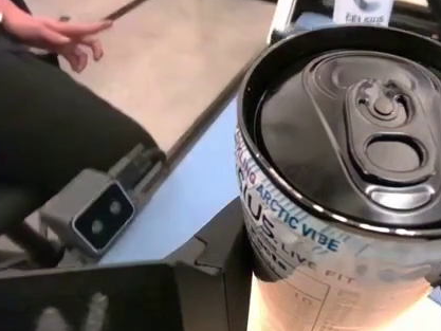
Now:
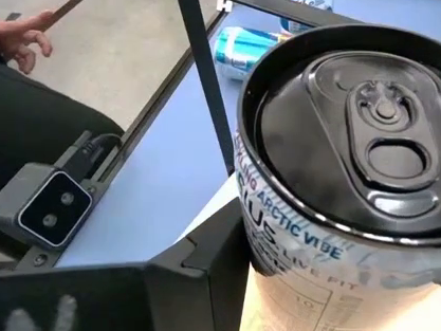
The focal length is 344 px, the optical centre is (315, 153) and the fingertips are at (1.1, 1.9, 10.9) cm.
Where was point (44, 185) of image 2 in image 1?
[101, 192]
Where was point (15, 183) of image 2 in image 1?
[74, 187]
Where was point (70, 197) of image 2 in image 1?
[117, 206]
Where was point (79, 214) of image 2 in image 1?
[122, 223]
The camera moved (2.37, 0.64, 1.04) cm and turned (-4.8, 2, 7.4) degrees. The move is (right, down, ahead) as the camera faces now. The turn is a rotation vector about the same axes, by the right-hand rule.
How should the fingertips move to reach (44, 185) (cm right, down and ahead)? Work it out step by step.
Match in image 1: (101, 192)
Lens distortion: small
With the camera's turn undone = (101, 192) rotated by (4.8, -2, -7.4) degrees = (91, 192)
Disparity in x = 91 − 44 = 47 px
Pixels from centre = 91 − 315 = -224 px
Depth = (focal length × move right − pixels from centre × move ahead) / disparity = (344 × 2.37 − (-224) × 1.04) / 47 = (815.28 − (-232.96)) / 47 = 1048.24 / 47 = 22.3 cm
Right of the camera ≈ -17.9 cm
Down from the camera ≈ 2.1 cm
Offset = (right, down, depth) − fingertips = (-17.9, 2.1, 22.3) − (1.1, 1.9, 10.9) = (-19.0, 0.2, 11.4) cm
Between the fingers? no
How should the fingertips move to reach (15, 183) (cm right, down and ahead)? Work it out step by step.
Match in image 1: (74, 187)
Lens distortion: small
With the camera's turn undone = (74, 187) rotated by (4.8, -2, -7.4) degrees = (63, 191)
Disparity in x = 63 − 15 = 48 px
Pixels from centre = 63 − 315 = -252 px
Depth = (focal length × move right − pixels from centre × move ahead) / disparity = (344 × 2.37 − (-252) × 1.04) / 48 = (815.28 − (-262.08)) / 48 = 1077.36 / 48 = 22.4 cm
Right of the camera ≈ -19.9 cm
Down from the camera ≈ 2.0 cm
Offset = (right, down, depth) − fingertips = (-19.9, 2.0, 22.4) − (1.1, 1.9, 10.9) = (-21.0, 0.1, 11.5) cm
Between the fingers? no
